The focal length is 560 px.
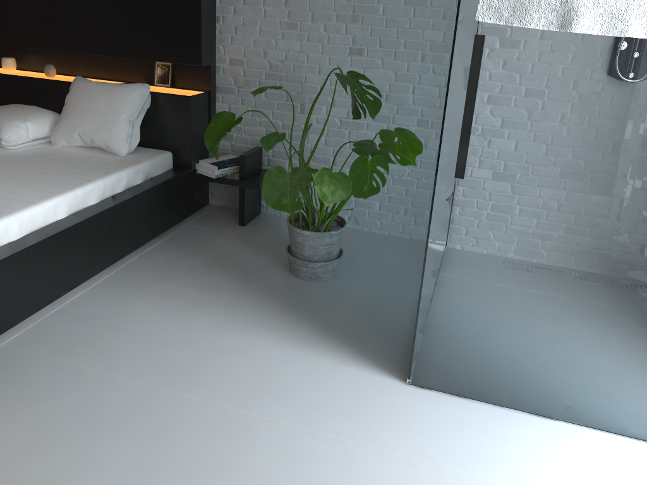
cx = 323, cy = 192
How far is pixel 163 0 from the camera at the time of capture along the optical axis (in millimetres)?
3245

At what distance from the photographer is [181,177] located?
10.8ft

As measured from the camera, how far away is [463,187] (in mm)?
1805

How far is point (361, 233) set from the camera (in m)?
3.44

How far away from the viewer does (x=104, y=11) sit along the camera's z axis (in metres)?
3.38

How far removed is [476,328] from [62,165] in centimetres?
224

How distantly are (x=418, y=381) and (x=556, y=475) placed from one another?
0.53m

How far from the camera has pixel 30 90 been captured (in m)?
3.58

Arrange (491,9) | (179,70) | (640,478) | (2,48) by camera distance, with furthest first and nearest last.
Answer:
(2,48) → (179,70) → (640,478) → (491,9)

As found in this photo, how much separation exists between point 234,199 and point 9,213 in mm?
1590

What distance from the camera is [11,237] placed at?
7.43ft

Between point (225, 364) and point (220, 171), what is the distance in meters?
1.46

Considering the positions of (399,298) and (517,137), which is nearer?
(517,137)

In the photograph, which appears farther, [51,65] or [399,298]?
[51,65]

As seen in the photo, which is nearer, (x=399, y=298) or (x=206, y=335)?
(x=206, y=335)

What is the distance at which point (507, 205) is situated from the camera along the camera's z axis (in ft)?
5.84

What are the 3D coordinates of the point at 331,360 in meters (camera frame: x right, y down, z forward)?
(0.03, 0.66, 2.20)

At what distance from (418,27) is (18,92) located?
2577mm

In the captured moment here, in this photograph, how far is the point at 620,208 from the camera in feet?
5.52

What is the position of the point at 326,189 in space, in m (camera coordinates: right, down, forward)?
(0.01, -0.01, 2.18)

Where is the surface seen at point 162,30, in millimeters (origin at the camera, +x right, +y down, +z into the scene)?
(-951, -960, 3302)

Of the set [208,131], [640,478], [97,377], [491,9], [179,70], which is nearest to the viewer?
[491,9]

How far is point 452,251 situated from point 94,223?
166 centimetres
